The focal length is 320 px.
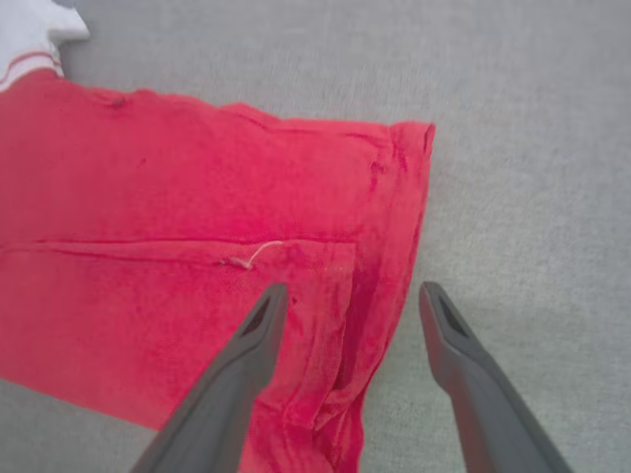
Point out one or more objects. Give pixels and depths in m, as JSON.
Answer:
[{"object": "garment", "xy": [155, 184], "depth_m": 0.205}]

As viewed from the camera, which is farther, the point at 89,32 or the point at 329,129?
the point at 89,32

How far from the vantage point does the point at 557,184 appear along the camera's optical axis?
7.37 inches

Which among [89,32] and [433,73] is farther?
[89,32]

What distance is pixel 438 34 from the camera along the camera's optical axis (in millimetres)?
236

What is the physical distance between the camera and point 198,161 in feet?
0.666

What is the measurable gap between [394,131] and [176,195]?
0.135 m

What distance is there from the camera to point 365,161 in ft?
0.607

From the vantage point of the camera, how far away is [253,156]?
198 mm

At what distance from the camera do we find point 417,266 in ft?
0.598

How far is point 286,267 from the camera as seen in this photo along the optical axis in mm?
172

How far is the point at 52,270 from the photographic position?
200 mm

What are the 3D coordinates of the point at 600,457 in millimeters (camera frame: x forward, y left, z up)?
(148, -145, -113)

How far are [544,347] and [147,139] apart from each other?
0.864 ft

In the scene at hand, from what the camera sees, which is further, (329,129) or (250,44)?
(250,44)

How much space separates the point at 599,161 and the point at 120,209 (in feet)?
0.988

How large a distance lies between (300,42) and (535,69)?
17.3 centimetres

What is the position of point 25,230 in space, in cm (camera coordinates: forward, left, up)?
(21.0, 17.8, 0.4)
